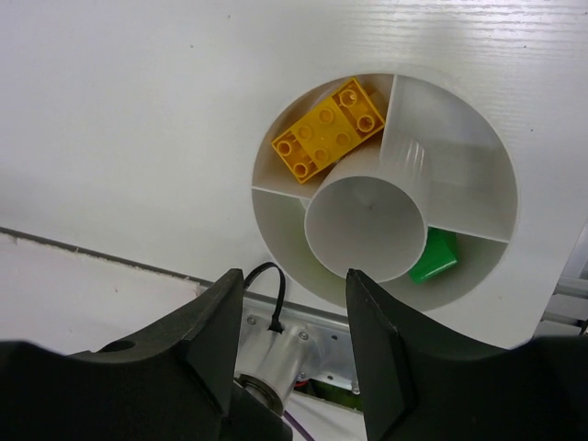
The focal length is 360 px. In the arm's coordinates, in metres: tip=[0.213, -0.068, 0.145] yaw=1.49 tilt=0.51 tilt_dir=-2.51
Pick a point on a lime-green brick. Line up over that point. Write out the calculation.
Lime-green brick: at (439, 254)
Spot straight below the gripper: (366, 163)
Offset right in the picture ≈ 0.062 m
Offset up in the picture ≈ -0.033 m
Picture right, in the arm's axes = (cos(yaw), sin(yaw)) = (cos(1.49), sin(1.49)) = (0.081, 0.997)
Picture up, in the arm's axes = (-sin(yaw), cos(yaw)) = (-0.997, 0.081)
Move = offset right * picture right + offset up * picture up = 0.062 * (0.081, 0.997) + (-0.033) * (-0.997, 0.081) = (0.038, 0.059) m
New position = tip + move = (0.213, -0.068) + (0.038, 0.059) = (0.251, -0.009) m
Length of the move = sqrt(0.038^2 + 0.059^2) = 0.070 m
Lined up before moving (within 0.02 m)? 0.070 >= 0.02, so no
